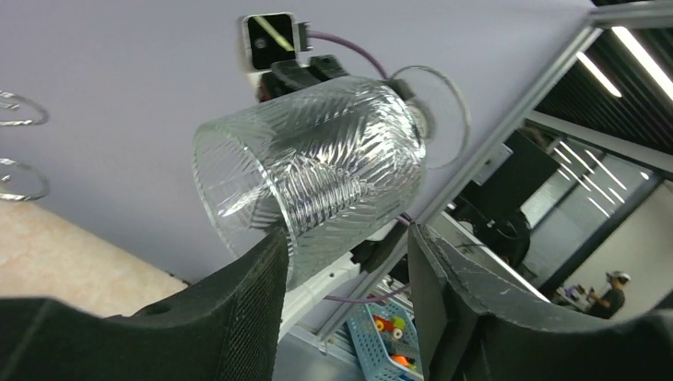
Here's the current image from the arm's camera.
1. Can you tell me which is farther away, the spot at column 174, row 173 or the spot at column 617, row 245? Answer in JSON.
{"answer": "spot at column 617, row 245"}
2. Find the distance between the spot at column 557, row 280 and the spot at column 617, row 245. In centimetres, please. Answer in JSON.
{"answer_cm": 75.4}
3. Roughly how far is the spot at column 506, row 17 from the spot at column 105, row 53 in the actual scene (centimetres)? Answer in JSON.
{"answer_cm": 75.0}
